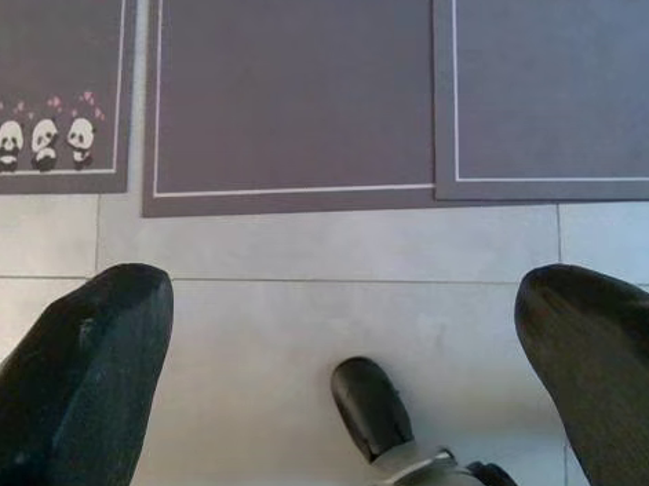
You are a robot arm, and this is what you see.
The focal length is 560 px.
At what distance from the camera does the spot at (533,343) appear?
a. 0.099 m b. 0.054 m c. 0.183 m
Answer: a. 0.099 m
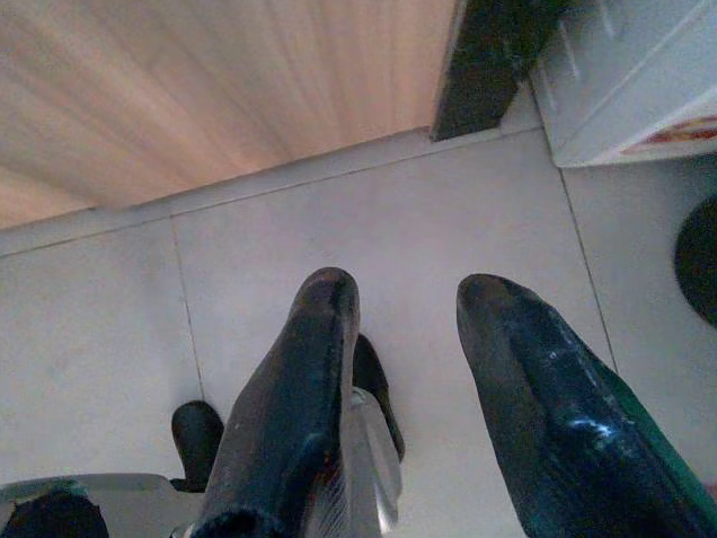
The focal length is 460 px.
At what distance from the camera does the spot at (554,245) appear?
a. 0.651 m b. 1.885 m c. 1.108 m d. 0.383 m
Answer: a. 0.651 m
